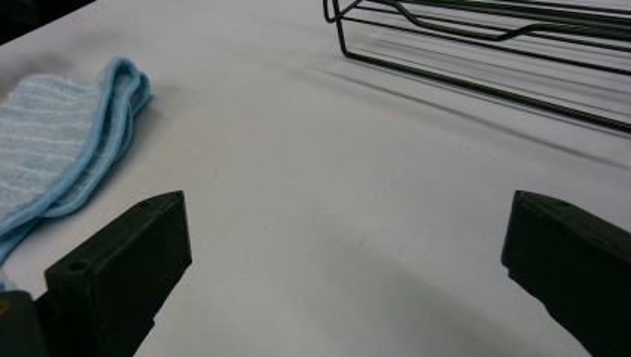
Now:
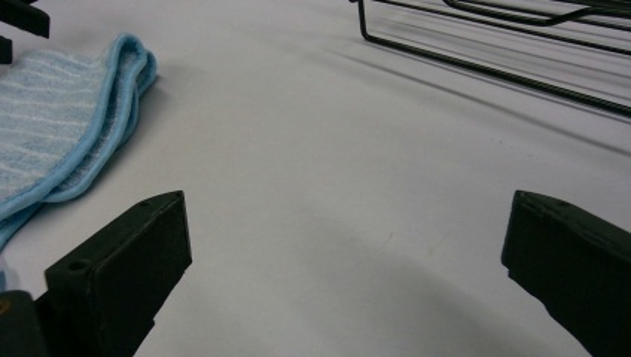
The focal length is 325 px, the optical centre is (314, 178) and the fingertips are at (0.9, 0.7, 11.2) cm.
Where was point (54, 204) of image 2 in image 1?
[52, 219]
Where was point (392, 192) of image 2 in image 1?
[368, 197]
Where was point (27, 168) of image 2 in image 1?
[27, 186]
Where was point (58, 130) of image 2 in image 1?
[57, 149]
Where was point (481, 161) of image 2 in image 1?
[450, 166]
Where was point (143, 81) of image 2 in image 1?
[137, 101]
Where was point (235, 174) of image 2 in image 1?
[224, 185]
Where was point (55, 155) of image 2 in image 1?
[53, 172]
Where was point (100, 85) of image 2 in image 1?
[96, 106]
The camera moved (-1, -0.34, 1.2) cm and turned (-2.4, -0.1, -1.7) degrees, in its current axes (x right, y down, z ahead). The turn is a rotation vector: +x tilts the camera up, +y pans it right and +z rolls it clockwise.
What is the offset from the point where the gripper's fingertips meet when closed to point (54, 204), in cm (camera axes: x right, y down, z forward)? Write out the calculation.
Match in image 1: (52, 219)
Lens distortion: small
With the camera's turn undone = (52, 219) rotated by (2.4, 0.1, 1.7) degrees = (53, 197)
Parallax in y = 197 - 204 = -7 px, too small to triangulate
Depth by eye ≈ 20.2 cm
Right of the camera ≈ -16.4 cm
Down from the camera ≈ 1.7 cm
Offset = (right, down, depth) - fingertips = (-16.4, 1.7, 20.2) - (0.9, 0.7, 11.2) = (-17.3, 1.0, 9.0) cm
If I closed now, would that point be between the fingertips? no
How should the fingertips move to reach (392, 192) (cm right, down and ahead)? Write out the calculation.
Match in image 1: (368, 197)
Lens distortion: small
With the camera's turn undone = (368, 197) rotated by (2.4, 0.1, 1.7) degrees = (368, 185)
Parallax in x = 368 - 392 = -24 px
Pixels from centre = 368 - 314 = 54 px
Depth = (focal length · move right - pixels from centre · move ahead) / parallax = (325 · (-1) - 54 · 1.2) / (-24) = (-325 - 64.8) / (-24) = -389.8 / (-24) = 16.2 cm
Right of the camera = (x - centre x) · depth / focal length = (392 - 314) · 16.2 / 325 = 3.9 cm
Down from the camera = (y - centre y) · depth / focal length = (192 - 178) · 16.2 / 325 = 0.7 cm
Offset = (right, down, depth) - fingertips = (3.9, 0.7, 16.2) - (0.9, 0.7, 11.2) = (3.0, 0.0, 5.0) cm
If I closed now, would that point be between the fingertips? no
